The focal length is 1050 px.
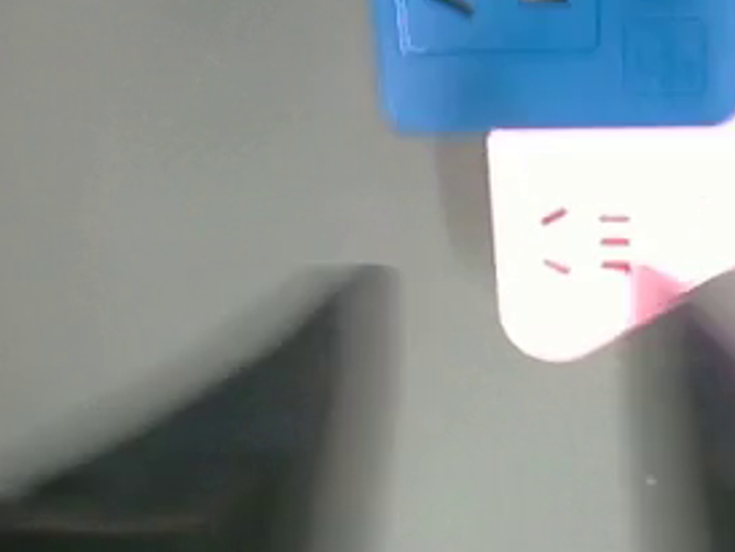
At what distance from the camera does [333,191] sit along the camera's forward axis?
27.8cm

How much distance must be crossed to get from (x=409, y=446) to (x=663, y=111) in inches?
7.10

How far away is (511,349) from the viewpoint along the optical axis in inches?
11.85

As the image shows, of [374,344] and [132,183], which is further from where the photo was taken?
[132,183]

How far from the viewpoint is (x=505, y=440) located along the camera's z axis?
1.045 feet

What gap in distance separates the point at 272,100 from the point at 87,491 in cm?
19.6

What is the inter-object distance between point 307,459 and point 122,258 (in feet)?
0.69

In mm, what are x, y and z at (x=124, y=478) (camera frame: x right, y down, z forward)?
(-17, 14, 80)

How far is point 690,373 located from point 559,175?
14.1 cm

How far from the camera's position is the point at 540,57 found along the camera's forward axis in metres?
0.16

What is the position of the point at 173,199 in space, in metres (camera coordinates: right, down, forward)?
(-0.050, -0.021, 0.282)

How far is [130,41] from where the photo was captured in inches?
10.22

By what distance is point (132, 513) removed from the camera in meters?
0.07

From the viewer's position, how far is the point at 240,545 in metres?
0.07

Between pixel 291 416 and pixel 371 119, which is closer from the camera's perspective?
pixel 291 416

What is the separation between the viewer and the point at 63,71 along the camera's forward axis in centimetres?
26.5

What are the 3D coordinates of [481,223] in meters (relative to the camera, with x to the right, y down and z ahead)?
(0.031, -0.014, 0.281)

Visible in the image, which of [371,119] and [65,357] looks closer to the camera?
[371,119]

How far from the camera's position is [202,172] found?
0.28 m

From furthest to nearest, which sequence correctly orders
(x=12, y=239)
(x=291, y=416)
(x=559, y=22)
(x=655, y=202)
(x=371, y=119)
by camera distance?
(x=12, y=239)
(x=371, y=119)
(x=655, y=202)
(x=559, y=22)
(x=291, y=416)

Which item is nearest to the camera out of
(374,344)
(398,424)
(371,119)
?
(374,344)

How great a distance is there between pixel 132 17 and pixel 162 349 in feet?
0.32
